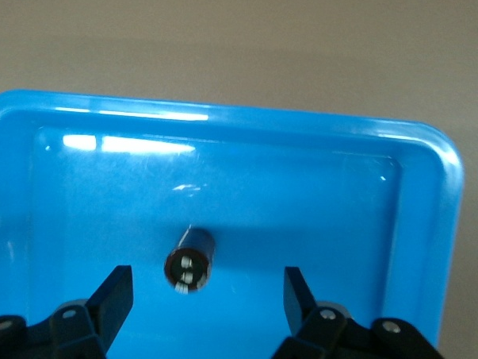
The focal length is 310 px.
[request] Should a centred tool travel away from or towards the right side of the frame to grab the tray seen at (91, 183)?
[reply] Away from.
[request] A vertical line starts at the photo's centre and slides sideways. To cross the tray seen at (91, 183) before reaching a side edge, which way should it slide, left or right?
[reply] Left.
